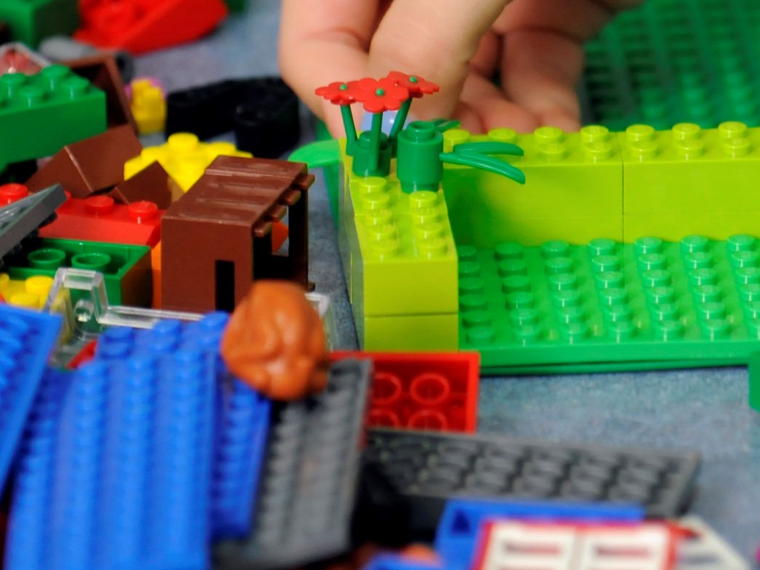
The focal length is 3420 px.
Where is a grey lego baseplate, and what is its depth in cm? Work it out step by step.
Location: (530, 472)
Endpoints: (368, 459), (693, 481)
Span in the image = √((693 − 368)² + (481 − 459)²) = 326 px
Actual span ≈ 4.9 cm
Depth = focal length × actual span / span in the image = 3420 × 4.9 / 326 = 51.4 cm
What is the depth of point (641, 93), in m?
0.64
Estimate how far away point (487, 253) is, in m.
0.57
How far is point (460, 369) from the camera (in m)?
0.54
